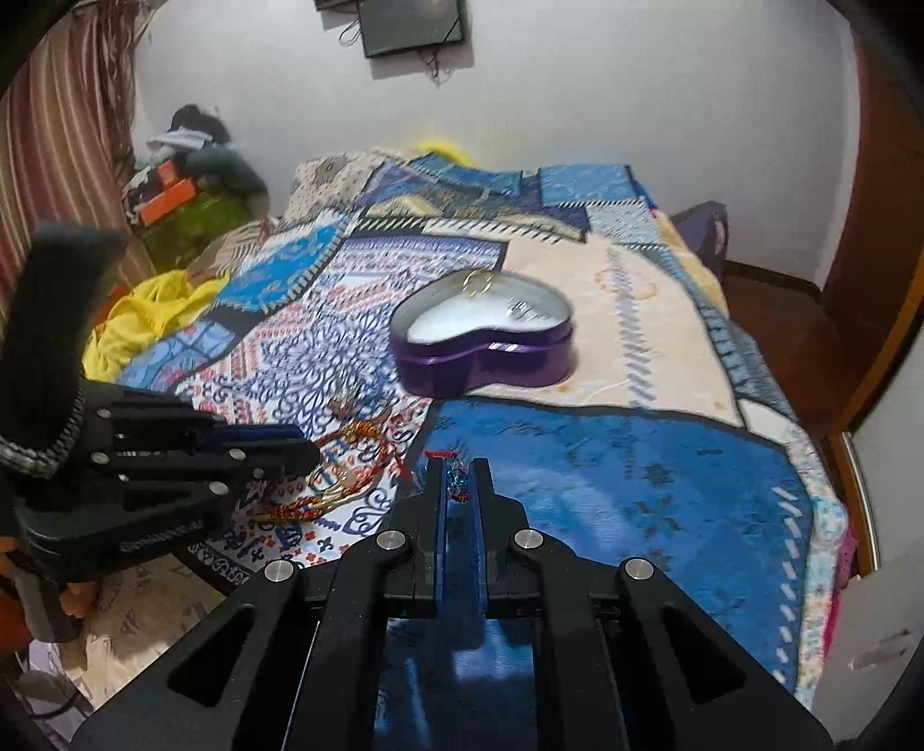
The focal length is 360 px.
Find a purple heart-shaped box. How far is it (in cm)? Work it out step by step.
Location: (440, 368)
Opposite edges: (389, 341), (571, 320)
Size in the image = sqrt((571 - 389)^2 + (341 - 320)^2) = 183 px
True size ≈ 9.2 cm
Distance from the camera = focal length * true size / size in the image = 360 * 9.2 / 183 = 18.1 cm
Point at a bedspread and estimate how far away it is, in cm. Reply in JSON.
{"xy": [671, 452], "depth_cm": 13.2}
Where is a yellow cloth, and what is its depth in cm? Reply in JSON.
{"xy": [165, 303], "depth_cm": 53.2}
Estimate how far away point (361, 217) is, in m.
0.358
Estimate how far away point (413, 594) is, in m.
0.066
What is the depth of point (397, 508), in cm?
9.5
